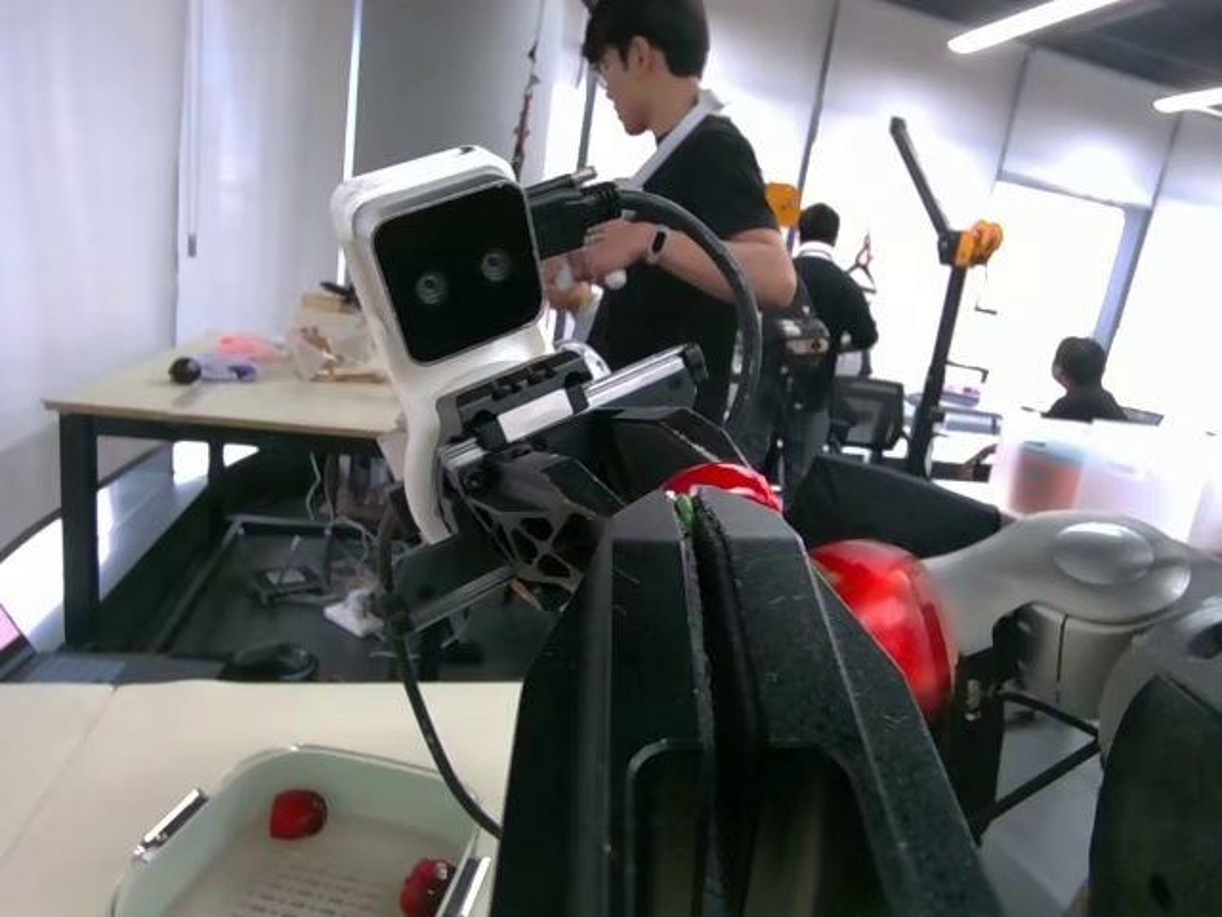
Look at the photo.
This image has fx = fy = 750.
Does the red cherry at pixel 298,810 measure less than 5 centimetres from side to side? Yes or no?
Yes.
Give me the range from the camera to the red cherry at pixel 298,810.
~42.6 centimetres.
